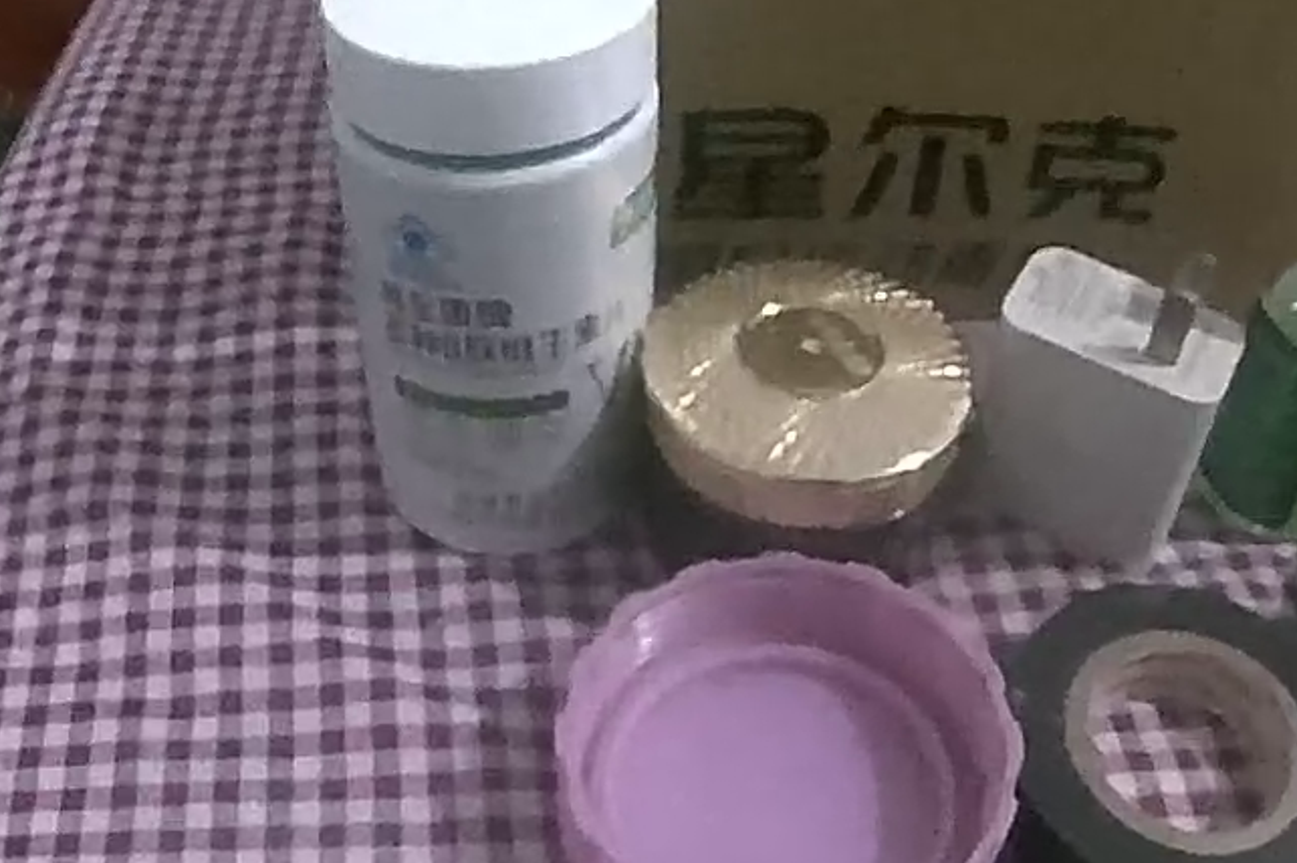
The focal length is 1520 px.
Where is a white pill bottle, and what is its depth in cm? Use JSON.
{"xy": [493, 222], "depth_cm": 21.7}
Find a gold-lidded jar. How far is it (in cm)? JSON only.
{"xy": [809, 408], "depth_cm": 24.5}
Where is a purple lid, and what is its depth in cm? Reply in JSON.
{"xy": [777, 779], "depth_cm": 24.5}
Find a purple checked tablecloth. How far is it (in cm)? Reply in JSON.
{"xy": [154, 676], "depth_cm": 25.9}
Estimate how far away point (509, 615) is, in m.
0.269
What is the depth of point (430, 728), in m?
0.254
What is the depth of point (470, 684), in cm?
26.0
